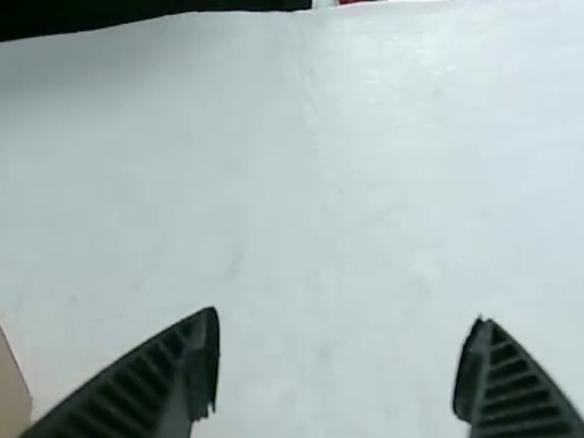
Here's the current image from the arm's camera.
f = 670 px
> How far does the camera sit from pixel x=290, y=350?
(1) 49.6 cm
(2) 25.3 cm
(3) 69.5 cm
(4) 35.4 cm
2
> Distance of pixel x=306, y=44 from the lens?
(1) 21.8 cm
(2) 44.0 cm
2
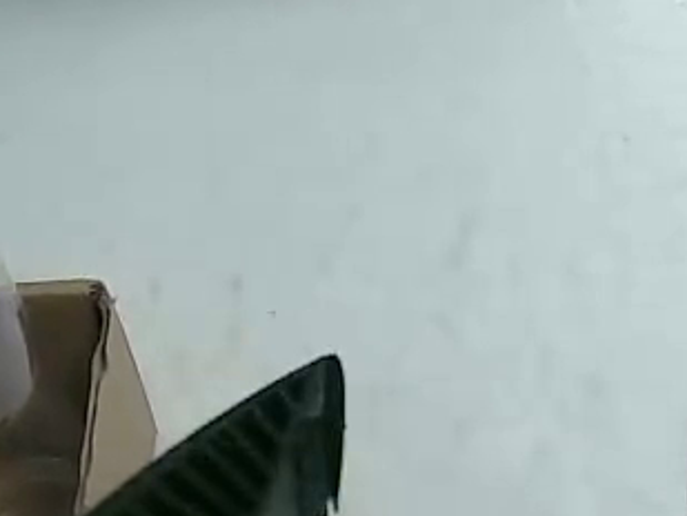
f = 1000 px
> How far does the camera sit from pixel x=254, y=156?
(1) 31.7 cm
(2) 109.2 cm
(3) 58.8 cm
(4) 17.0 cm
1
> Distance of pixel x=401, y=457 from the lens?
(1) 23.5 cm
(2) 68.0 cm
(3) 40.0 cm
1
